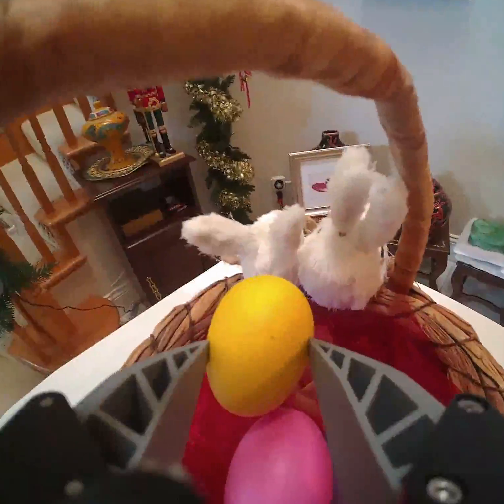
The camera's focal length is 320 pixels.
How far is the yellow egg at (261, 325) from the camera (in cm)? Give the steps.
Actual size ≈ 5.5 cm
Edges: (245, 416), (271, 275)
Size in the image = √((271 − 245)² + (416 − 275)²) = 143 px
Depth = focal length × actual size ÷ size in the image = 320 × 5.5 ÷ 143 = 12.3 cm
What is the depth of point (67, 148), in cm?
110.1
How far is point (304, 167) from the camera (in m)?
1.261
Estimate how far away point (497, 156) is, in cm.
107.7
